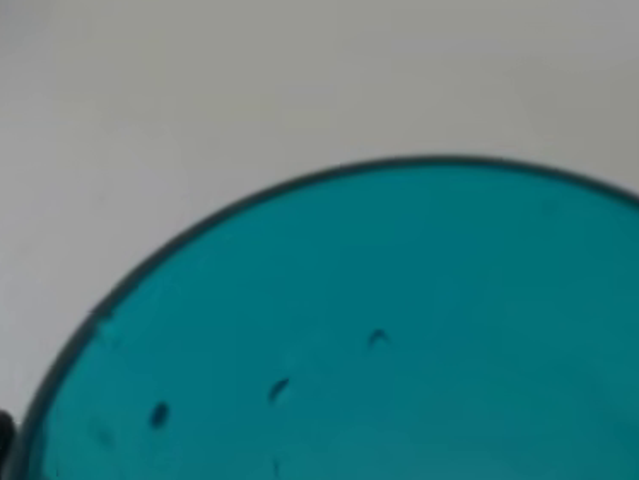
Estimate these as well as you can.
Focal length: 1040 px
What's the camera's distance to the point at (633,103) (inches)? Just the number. 10.1
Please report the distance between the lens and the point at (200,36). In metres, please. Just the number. 0.289
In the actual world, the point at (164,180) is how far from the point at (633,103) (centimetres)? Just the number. 11.8
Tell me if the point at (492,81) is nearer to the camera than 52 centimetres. yep
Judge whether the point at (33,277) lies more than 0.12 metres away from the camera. yep
